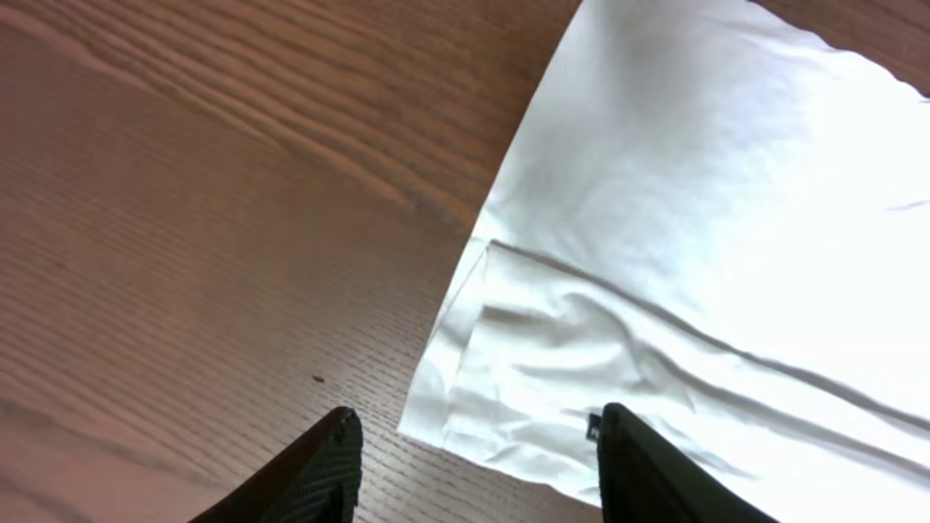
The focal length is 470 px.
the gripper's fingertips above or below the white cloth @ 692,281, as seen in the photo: below
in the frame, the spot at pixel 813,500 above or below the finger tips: below
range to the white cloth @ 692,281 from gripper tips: 19.5 cm
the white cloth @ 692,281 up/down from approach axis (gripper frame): 4.6 cm down
